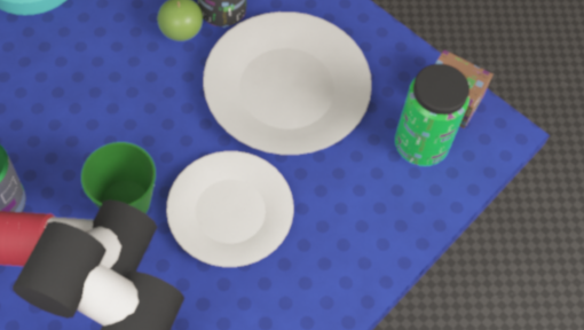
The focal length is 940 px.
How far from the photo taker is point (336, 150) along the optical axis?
4.115 feet

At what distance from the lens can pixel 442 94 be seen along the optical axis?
112.9cm

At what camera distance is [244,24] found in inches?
51.69

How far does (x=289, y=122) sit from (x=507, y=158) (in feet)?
0.976

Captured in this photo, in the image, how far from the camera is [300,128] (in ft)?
4.137

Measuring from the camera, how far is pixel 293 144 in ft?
4.055

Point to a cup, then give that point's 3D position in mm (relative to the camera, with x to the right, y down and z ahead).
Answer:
(119, 175), at (-221, 14, 1203)

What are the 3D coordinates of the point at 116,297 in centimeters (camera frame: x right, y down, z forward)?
(-16.8, 12.6, 89.7)

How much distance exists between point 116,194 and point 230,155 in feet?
0.511

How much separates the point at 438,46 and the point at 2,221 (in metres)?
1.314

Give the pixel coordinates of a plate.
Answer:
(230, 209)

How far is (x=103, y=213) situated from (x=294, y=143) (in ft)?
1.155

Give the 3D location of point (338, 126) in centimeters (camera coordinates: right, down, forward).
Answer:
(6.2, -5.1, 125.3)

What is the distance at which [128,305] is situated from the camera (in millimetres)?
903

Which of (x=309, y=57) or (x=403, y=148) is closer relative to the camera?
(x=403, y=148)

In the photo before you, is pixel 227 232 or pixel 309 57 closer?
pixel 227 232

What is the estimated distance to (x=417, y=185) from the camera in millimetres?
1237

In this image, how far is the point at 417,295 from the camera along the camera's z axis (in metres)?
1.810

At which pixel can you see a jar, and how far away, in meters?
[432,114], 1.135 meters
